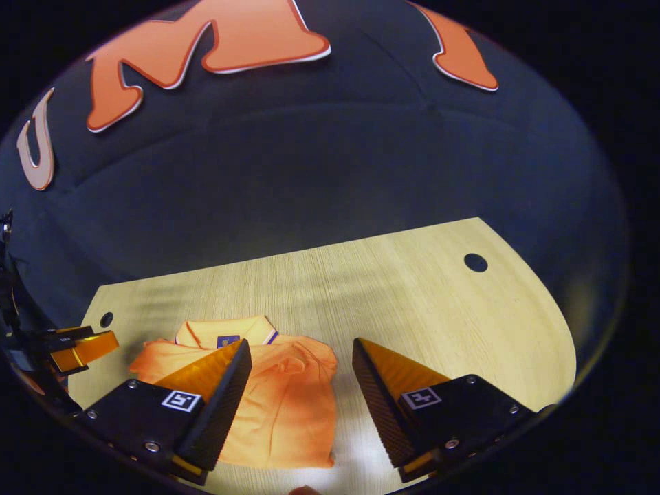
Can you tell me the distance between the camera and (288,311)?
31.5cm

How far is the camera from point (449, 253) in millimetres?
384

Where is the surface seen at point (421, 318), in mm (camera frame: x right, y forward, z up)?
(134, 283, -112)

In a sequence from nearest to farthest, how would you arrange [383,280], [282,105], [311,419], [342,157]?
[311,419], [282,105], [342,157], [383,280]

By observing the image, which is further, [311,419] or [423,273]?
[423,273]

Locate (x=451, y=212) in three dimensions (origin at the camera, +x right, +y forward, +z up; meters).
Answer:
(0.266, 0.423, 0.087)

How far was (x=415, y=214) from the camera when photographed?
16.20 inches

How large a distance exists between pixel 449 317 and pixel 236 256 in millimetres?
398

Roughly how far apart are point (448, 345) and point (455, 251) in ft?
0.710

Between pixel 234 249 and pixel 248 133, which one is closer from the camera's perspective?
pixel 248 133

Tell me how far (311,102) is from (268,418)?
428 mm

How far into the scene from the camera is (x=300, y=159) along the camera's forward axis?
0.917ft

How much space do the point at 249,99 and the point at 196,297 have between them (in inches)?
14.81

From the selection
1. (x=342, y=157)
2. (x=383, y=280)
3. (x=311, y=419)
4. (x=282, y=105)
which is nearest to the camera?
(x=311, y=419)

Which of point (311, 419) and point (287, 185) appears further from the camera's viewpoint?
point (287, 185)

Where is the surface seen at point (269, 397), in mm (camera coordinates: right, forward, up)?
(-62, 195, -199)

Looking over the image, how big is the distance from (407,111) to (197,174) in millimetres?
317

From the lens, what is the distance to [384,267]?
37.3cm

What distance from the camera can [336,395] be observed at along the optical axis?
205 mm

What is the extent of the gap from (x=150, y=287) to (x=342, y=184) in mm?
467

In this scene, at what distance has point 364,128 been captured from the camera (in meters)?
0.257

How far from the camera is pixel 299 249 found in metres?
0.425

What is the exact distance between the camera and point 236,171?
27.3 centimetres
